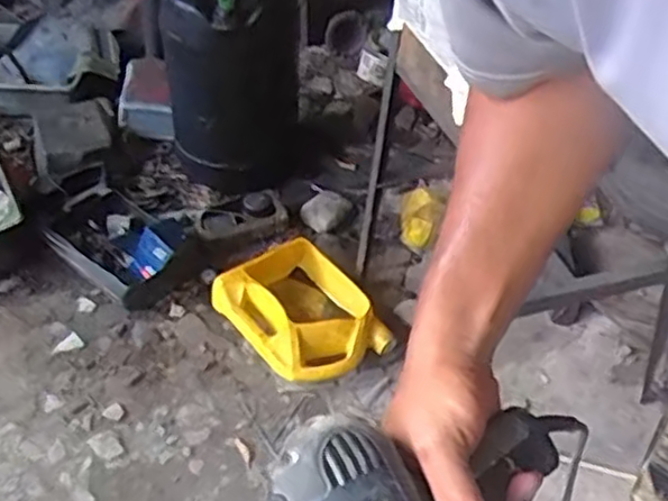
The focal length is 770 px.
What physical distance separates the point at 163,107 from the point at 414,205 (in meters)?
0.677

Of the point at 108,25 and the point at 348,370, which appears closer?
the point at 348,370

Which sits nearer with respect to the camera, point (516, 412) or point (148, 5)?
point (516, 412)

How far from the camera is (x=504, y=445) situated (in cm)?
45.8

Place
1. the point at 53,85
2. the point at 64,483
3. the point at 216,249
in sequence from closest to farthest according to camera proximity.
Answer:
the point at 64,483, the point at 216,249, the point at 53,85

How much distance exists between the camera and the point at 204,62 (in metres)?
1.594

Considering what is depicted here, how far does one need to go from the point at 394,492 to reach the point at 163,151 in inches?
60.06

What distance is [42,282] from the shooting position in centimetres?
153.1

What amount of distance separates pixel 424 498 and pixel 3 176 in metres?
1.465

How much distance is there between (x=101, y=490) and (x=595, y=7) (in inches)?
46.38

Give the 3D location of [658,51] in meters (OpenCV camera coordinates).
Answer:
(0.127, -0.078, 0.305)

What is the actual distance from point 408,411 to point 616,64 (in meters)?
0.224

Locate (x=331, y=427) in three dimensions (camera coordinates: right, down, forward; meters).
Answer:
(-0.001, 0.096, 0.417)

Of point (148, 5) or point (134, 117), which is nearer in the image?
point (134, 117)

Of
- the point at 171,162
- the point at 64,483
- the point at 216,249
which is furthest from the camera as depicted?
the point at 171,162

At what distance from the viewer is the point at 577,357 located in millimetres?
1428

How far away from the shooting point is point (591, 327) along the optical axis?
1.442 metres

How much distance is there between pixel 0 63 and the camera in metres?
2.016

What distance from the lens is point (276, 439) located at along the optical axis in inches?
51.97

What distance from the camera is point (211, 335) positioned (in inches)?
57.82

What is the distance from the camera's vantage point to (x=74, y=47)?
206.0 cm

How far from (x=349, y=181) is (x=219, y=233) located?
0.335 metres

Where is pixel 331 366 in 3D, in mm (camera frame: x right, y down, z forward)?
(-4, 206, 1365)
